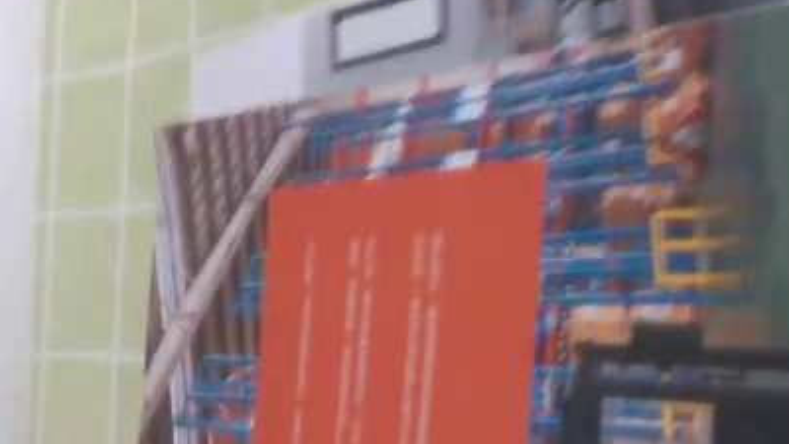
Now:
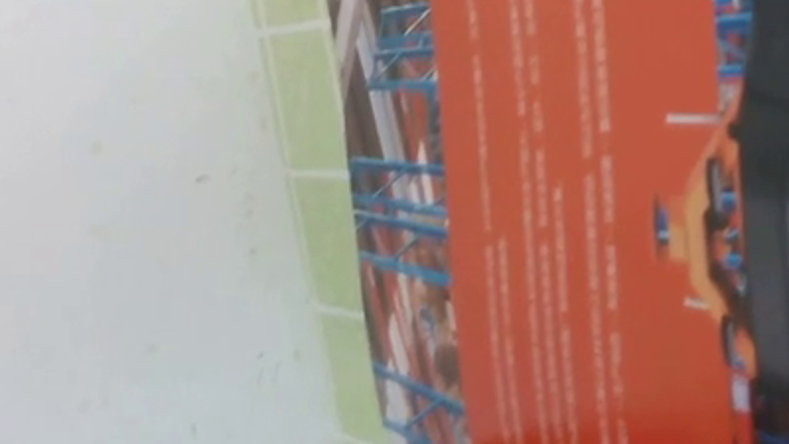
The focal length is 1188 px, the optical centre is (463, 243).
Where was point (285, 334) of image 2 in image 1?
out of view
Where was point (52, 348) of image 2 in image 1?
out of view
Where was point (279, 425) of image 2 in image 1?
out of view
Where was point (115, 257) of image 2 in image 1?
out of view
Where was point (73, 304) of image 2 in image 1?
out of view
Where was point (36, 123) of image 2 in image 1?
out of view
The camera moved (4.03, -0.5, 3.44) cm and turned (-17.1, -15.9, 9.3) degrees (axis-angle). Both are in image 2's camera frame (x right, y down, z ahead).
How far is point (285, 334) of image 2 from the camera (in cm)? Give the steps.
Same point in image 1: out of view, so can't triangulate
Estimated depth: about 44.0 cm
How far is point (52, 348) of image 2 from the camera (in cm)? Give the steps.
Same point in image 1: out of view, so can't triangulate
Estimated depth: about 39.6 cm
